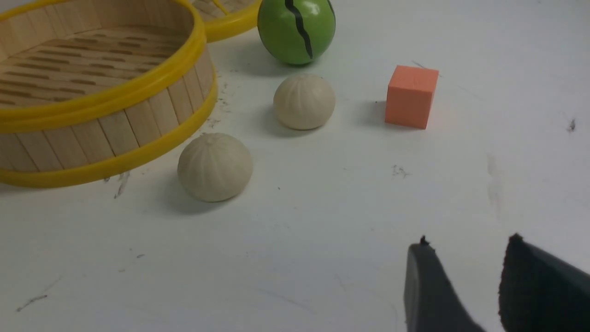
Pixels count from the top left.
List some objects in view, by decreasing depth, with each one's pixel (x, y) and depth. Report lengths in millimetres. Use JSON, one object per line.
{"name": "green striped ball", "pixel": [296, 32], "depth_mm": 376}
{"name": "yellow wooden round basket", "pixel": [91, 90], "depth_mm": 360}
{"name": "beige round garlic bulb", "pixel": [303, 101], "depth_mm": 327}
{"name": "orange cube", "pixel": [411, 90], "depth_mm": 320}
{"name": "beige round garlic bulb", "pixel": [214, 167], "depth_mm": 276}

